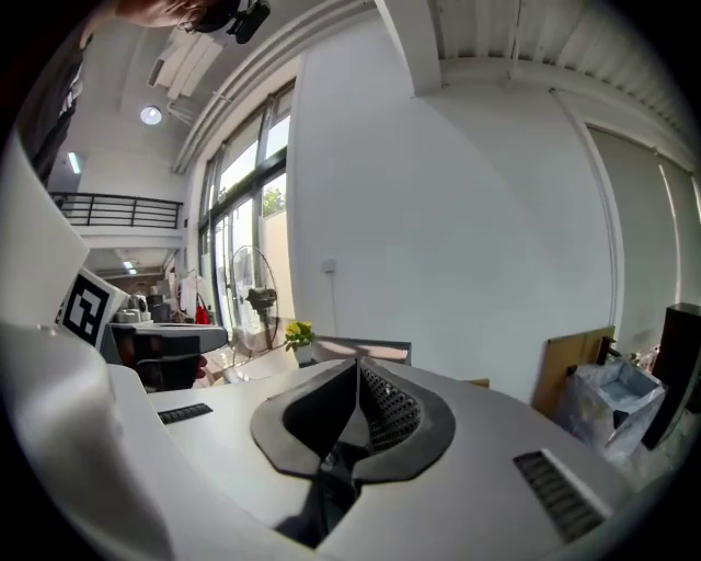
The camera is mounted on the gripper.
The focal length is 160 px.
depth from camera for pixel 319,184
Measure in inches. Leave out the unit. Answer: 44.9
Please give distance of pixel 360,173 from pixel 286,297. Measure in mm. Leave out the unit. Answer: 1386
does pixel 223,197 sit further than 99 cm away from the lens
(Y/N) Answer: Y
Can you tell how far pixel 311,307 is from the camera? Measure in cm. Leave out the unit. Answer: 123.2
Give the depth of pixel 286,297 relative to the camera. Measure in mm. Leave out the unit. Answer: 1697
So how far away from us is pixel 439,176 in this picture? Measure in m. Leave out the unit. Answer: 0.809
